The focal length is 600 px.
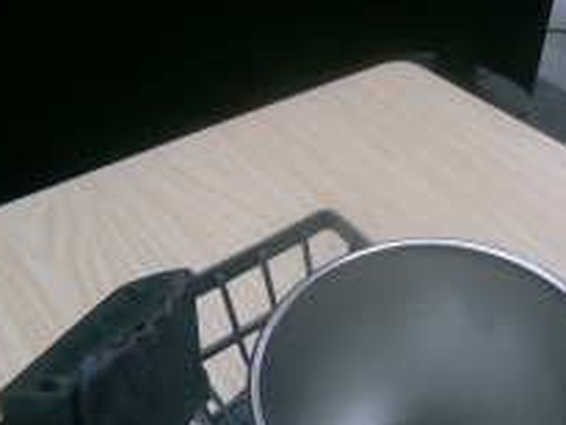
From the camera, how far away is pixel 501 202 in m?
0.404

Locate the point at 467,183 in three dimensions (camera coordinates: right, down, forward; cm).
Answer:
(13.5, -2.1, 42.5)

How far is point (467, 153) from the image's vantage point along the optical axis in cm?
45.5

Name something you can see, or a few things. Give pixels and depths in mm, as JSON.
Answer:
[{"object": "steel cup", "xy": [440, 407], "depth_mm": 196}]

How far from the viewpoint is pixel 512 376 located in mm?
174

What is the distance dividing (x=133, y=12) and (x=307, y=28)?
12.42 inches

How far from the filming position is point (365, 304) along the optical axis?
0.174 metres

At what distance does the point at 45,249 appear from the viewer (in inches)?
16.70

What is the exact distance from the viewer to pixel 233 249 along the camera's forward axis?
400 millimetres

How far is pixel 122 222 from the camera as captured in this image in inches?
17.20

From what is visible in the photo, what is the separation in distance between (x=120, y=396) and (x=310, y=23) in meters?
1.074

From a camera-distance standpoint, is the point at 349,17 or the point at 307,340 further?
the point at 349,17

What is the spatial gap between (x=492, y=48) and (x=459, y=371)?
1.460 meters

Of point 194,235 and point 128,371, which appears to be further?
point 194,235

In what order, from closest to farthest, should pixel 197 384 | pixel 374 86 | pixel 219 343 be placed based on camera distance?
pixel 197 384 < pixel 219 343 < pixel 374 86

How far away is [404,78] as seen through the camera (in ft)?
1.820

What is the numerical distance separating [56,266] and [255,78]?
2.368ft

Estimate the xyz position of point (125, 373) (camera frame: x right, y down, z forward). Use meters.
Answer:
(-0.019, 0.019, 0.074)
